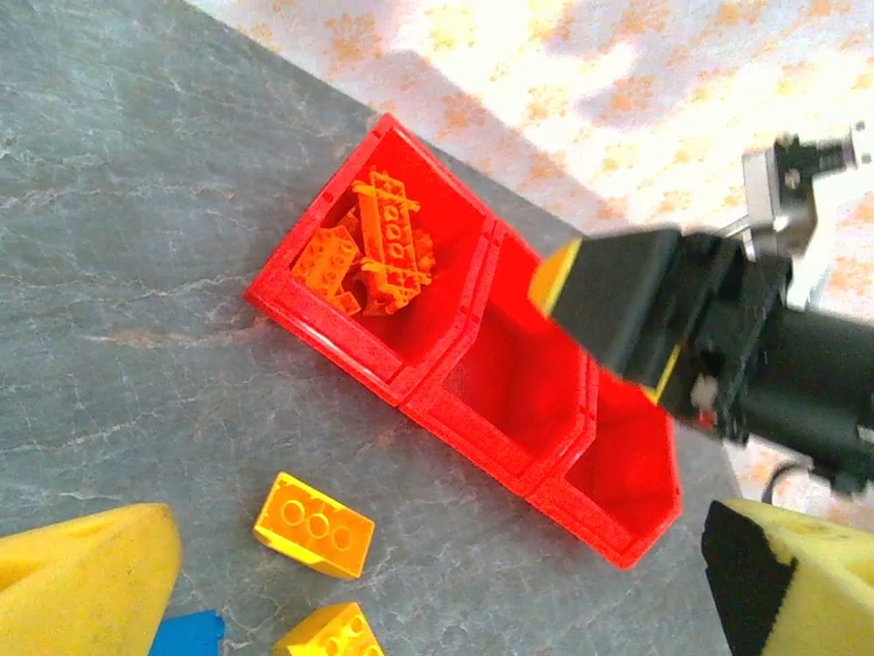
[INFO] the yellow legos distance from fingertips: 21.4 cm
